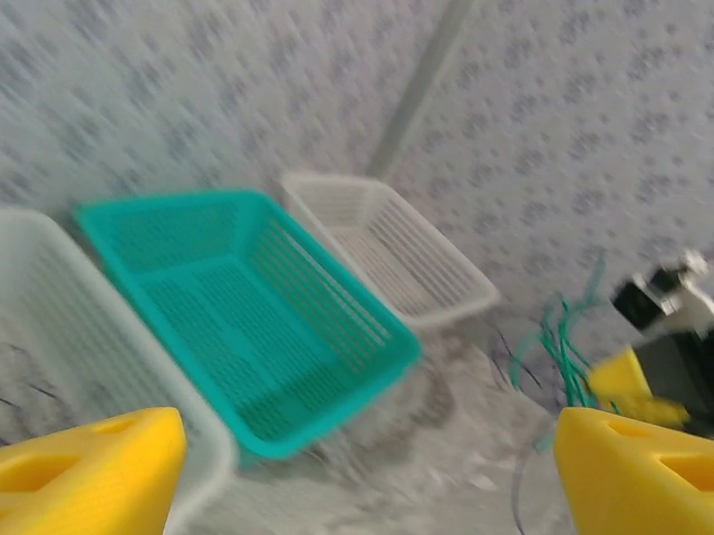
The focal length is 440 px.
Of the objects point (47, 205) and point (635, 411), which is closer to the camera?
point (635, 411)

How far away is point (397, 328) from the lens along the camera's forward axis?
21.25 inches

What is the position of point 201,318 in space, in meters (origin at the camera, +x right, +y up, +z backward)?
(-0.203, -0.063, -0.552)

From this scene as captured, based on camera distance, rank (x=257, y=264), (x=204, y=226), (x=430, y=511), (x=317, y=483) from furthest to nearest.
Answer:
(x=257, y=264) → (x=204, y=226) → (x=430, y=511) → (x=317, y=483)

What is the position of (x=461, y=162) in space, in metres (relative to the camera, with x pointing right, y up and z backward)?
(0.180, 0.194, -0.799)

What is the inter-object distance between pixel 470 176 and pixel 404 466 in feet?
1.670

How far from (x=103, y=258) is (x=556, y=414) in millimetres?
743

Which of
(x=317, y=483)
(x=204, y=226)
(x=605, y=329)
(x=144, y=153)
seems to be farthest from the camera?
(x=605, y=329)

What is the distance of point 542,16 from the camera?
66.8cm

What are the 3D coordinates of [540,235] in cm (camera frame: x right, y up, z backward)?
(30.0, 5.5, -73.7)

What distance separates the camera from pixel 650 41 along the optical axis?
23.35 inches

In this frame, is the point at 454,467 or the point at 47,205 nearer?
the point at 47,205

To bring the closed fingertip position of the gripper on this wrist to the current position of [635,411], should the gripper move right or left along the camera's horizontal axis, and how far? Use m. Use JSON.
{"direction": "right", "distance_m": 0.195}

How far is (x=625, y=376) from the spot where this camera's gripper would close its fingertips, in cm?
28.3

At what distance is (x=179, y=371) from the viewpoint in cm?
36.3

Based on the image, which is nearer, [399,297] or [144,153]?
[144,153]

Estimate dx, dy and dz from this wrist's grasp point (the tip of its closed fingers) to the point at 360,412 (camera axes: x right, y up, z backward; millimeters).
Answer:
(-3, -147, -456)

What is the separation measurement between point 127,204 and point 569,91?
643 millimetres

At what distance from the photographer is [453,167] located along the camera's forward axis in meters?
0.810

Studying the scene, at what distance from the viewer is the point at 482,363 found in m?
0.737

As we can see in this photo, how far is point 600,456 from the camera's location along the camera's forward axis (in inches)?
3.03

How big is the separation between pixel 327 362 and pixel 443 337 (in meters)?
0.249

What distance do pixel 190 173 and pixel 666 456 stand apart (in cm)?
61.4

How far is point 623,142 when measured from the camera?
636mm

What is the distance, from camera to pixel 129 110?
18.77 inches

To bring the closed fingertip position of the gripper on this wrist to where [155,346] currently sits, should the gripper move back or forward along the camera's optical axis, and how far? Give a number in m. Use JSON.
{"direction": "forward", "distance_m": 0.278}

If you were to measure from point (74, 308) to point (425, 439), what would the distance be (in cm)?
42.5
